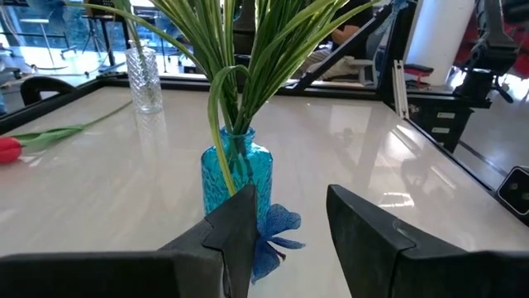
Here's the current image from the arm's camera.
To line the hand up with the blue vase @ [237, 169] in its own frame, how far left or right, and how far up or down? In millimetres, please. You'd move 36 millimetres left and 37 millimetres down.
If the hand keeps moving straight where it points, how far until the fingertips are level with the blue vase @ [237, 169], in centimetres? Around 11.3 centimetres to go.
